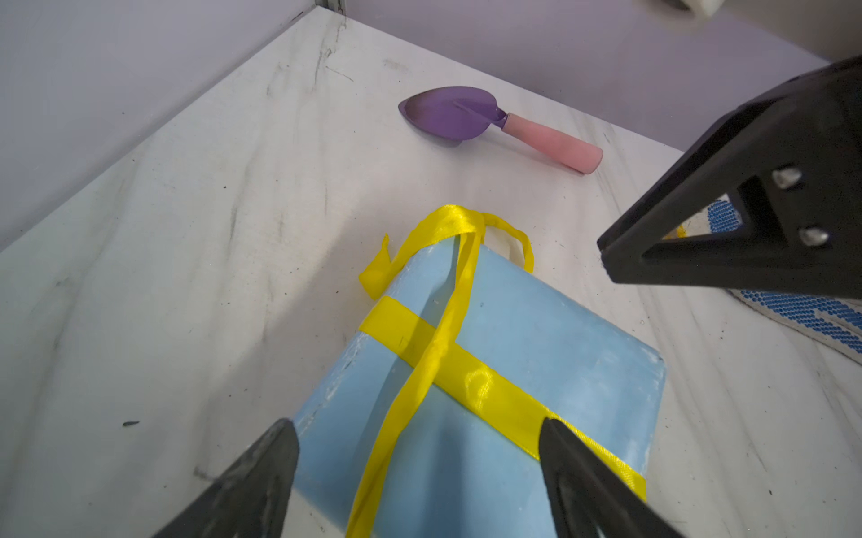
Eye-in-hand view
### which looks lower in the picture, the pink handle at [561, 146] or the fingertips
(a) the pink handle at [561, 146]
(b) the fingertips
(b) the fingertips

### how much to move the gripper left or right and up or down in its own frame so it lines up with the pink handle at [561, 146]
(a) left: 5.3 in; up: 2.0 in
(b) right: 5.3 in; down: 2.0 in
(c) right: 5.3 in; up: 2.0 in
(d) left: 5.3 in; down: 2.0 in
(c) right: 5.3 in; up: 2.0 in

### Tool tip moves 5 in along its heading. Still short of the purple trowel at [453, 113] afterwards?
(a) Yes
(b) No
(a) Yes

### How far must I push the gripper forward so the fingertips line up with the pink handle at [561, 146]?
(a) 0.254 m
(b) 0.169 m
(a) 0.254 m

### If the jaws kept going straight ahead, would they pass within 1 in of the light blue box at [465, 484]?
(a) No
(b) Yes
(a) No

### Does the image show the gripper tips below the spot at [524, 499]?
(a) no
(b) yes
(a) no

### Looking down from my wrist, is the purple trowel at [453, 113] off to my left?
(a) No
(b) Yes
(a) No

